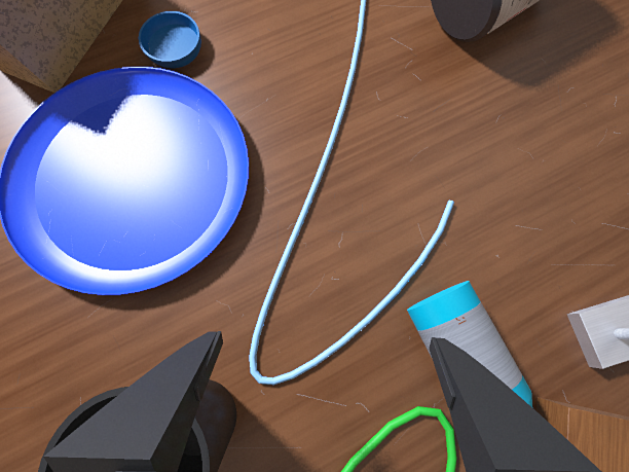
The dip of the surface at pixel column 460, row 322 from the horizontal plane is 7 deg.
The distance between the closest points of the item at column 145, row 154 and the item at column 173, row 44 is 8 millimetres.
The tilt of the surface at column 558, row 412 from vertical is 0 deg.
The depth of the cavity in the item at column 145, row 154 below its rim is 10 millimetres.
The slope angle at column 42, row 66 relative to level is 90 deg.
